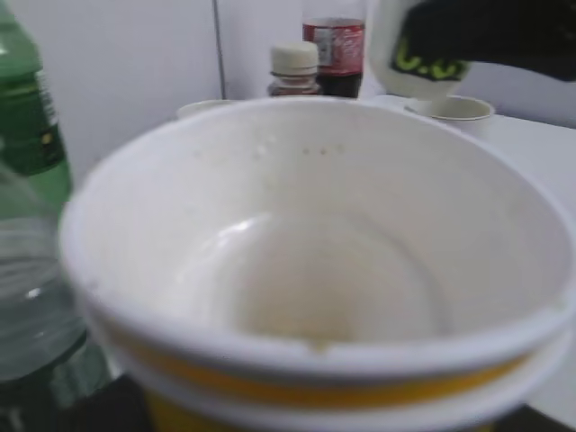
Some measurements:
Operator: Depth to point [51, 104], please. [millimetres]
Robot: Approx. 271 mm.
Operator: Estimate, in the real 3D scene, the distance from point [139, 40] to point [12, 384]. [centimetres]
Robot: Approx. 32.3 cm.
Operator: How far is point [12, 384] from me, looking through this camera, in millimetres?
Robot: Approx. 155 mm.
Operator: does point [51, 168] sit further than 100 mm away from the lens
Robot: Yes.
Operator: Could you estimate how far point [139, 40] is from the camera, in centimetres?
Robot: Approx. 40.0 cm.
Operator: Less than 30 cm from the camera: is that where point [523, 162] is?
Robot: No.
